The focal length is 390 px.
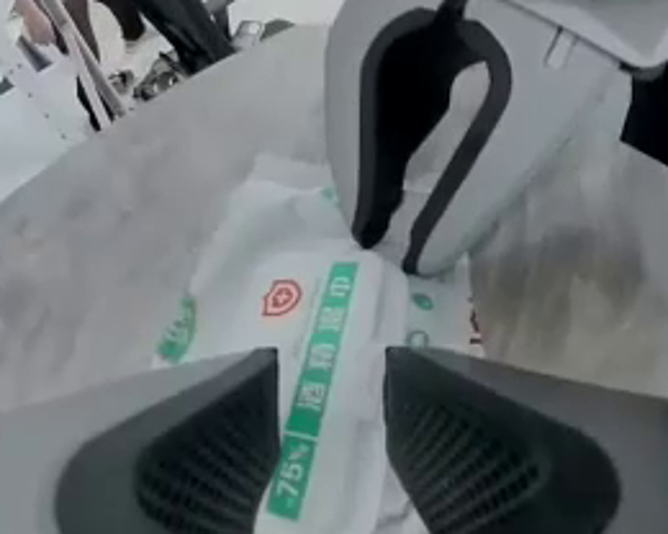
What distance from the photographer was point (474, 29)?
10.4cm

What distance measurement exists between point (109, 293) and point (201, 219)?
0.070 m

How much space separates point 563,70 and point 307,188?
0.128m

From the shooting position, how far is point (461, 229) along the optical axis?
131 millimetres

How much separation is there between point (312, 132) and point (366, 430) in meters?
0.183

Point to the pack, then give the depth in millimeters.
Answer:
(309, 376), 140 millimeters

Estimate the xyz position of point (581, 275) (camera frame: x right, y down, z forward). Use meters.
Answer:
(0.123, 0.010, 0.178)

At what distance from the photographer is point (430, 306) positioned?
0.156 metres

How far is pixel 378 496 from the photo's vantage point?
0.406 feet

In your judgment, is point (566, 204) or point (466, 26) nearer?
point (466, 26)

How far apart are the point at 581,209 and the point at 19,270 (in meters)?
0.354

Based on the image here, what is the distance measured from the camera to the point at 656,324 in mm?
162

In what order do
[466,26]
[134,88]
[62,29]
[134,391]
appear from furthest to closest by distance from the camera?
1. [134,88]
2. [62,29]
3. [466,26]
4. [134,391]

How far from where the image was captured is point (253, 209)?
19.0 centimetres

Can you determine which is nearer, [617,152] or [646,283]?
[646,283]

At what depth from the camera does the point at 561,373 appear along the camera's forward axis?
163 millimetres

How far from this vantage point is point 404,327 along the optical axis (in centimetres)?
15.0

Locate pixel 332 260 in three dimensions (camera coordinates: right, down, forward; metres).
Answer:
(-0.001, -0.003, 0.164)
